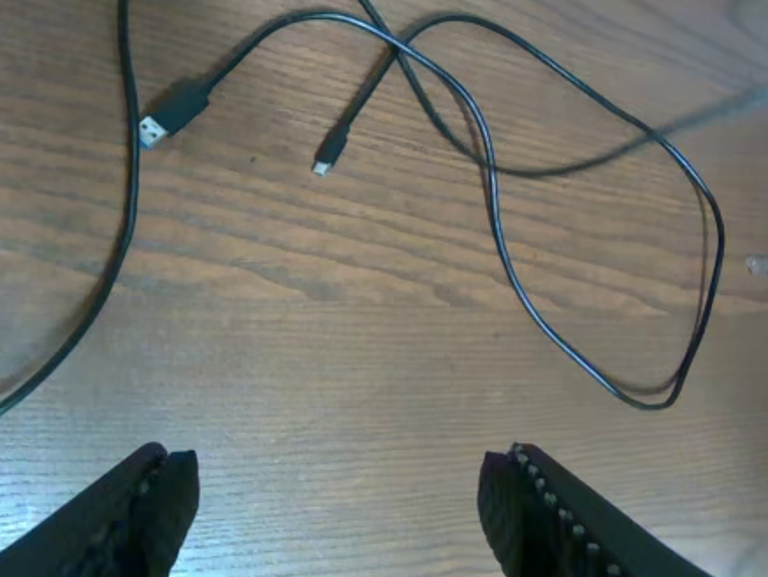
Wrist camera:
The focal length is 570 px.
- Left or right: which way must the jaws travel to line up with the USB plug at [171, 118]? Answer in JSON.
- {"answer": "left"}
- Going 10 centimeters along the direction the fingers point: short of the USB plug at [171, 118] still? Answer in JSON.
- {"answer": true}
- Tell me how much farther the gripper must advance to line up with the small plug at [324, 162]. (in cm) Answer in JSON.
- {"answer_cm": 23.3}
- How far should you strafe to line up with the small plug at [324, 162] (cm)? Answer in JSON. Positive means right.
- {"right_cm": -0.9}
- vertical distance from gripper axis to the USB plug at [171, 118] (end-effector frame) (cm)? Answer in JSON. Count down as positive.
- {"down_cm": -1.9}
